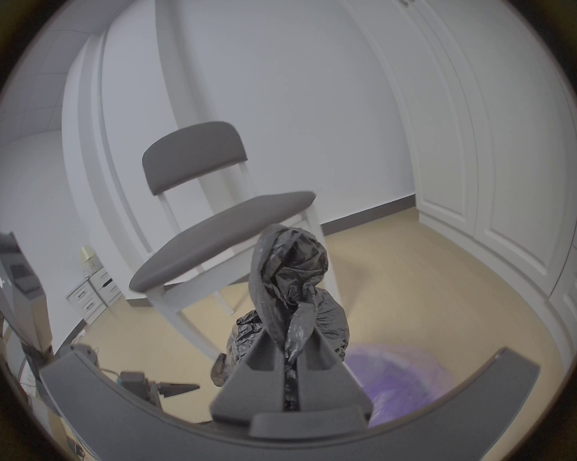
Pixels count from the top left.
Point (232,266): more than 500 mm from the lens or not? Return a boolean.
False

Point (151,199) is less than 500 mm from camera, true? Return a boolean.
False

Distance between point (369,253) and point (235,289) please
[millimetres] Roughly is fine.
750 mm.

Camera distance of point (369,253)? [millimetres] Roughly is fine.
715 mm.

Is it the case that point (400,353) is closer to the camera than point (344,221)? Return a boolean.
True

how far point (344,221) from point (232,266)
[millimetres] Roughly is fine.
884 mm.

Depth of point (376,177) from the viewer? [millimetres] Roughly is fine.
878 mm.

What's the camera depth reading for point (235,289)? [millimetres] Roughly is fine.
836 mm.

